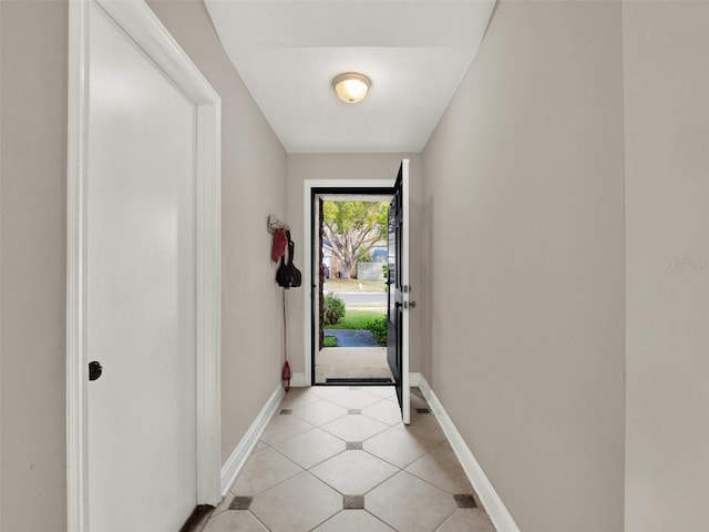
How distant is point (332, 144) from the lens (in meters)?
3.21

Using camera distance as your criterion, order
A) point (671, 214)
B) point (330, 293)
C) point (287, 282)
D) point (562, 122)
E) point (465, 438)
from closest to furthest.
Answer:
point (671, 214) < point (562, 122) < point (465, 438) < point (287, 282) < point (330, 293)

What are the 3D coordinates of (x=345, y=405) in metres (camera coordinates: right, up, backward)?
(-0.08, -1.20, -2.88)

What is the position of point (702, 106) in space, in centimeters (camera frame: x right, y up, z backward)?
(64, 29, -61)

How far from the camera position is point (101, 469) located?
1026 millimetres

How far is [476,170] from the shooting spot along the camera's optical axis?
185 cm

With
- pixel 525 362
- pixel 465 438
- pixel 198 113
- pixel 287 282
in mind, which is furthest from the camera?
pixel 287 282

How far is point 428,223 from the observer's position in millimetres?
3064

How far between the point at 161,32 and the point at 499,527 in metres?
2.41

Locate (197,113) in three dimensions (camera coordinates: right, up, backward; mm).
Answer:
(-768, 746, -1636)

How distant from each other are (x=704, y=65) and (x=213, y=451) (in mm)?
2103

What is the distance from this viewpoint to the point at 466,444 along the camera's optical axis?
198cm

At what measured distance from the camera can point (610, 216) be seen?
2.83 feet

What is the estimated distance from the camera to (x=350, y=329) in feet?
22.5

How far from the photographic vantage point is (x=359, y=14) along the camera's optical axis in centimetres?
154

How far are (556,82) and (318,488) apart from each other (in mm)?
2116

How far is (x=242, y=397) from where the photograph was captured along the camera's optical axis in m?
2.07

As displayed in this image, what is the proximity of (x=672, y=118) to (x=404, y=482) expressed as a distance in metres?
1.94

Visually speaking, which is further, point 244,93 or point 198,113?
point 244,93

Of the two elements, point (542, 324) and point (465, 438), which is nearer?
point (542, 324)

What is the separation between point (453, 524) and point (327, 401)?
1574mm

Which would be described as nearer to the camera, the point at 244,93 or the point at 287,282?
the point at 244,93

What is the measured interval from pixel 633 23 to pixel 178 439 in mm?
2070
